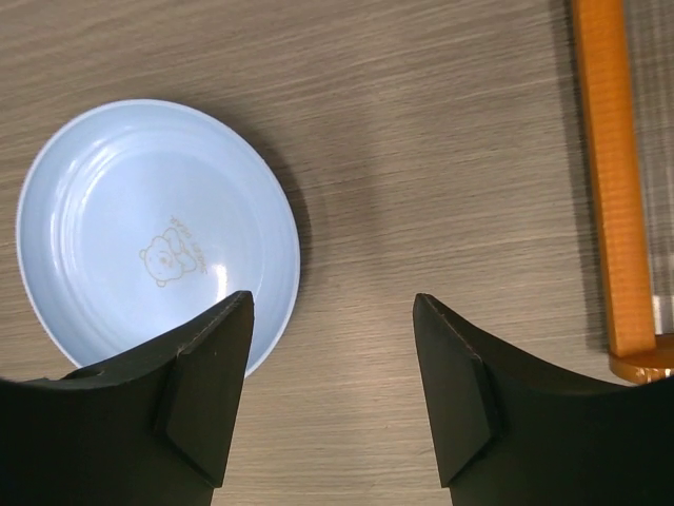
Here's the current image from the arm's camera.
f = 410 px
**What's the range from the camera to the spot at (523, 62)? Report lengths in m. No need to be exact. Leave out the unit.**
0.23

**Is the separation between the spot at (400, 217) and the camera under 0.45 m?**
Yep.

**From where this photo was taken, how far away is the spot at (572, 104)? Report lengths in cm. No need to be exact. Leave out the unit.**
23

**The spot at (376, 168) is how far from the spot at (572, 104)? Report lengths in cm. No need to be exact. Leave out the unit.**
12

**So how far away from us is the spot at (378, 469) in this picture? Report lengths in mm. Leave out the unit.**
291

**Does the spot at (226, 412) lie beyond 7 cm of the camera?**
Yep.

